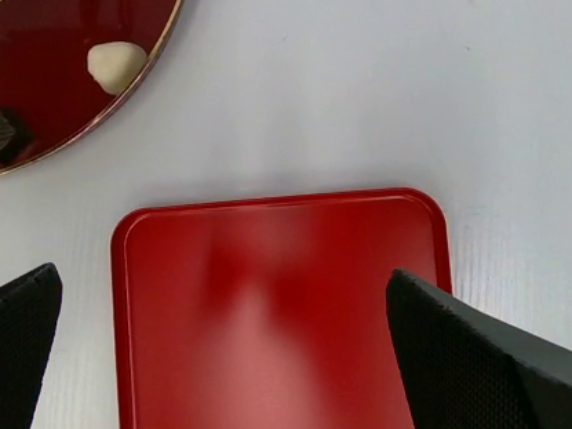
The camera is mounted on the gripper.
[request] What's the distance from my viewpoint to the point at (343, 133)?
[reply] approximately 30.8 centimetres
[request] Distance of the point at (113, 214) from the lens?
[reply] approximately 31.3 centimetres
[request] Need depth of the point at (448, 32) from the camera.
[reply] approximately 30.9 centimetres
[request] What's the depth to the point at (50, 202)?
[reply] approximately 31.6 centimetres
